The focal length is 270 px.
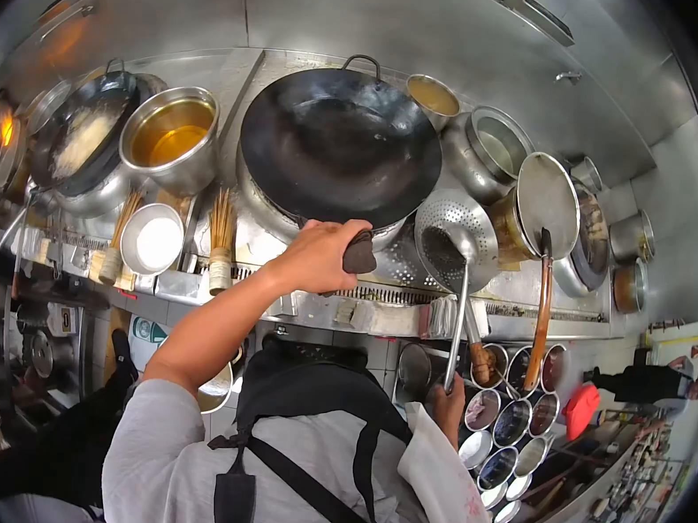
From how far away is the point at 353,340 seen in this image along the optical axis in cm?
141.6

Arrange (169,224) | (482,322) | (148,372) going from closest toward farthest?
(148,372)
(169,224)
(482,322)

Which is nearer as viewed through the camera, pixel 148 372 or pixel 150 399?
pixel 150 399

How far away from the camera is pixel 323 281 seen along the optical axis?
354 mm

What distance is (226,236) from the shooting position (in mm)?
593

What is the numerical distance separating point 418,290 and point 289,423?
56.1cm

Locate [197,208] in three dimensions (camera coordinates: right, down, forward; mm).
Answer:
(-408, -147, 646)

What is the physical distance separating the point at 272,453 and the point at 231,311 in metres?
0.180

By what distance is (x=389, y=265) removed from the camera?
730 millimetres

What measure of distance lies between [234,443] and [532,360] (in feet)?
2.058

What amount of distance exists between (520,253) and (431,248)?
254 mm

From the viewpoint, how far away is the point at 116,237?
51.7 centimetres

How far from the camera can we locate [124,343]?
1139 mm

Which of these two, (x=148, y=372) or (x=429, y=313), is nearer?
(x=148, y=372)

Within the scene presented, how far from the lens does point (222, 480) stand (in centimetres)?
14.1

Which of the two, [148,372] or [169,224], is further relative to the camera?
[169,224]

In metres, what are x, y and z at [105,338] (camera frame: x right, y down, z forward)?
(-1.470, 0.463, 1.104)

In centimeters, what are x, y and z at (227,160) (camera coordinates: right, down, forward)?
(-35.7, -30.5, 71.3)

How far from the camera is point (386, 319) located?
0.635 m

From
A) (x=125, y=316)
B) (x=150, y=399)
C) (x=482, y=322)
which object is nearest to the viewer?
(x=150, y=399)

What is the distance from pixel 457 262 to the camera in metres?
0.728

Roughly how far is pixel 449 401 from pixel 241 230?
640 millimetres

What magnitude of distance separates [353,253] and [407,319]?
1.106 ft
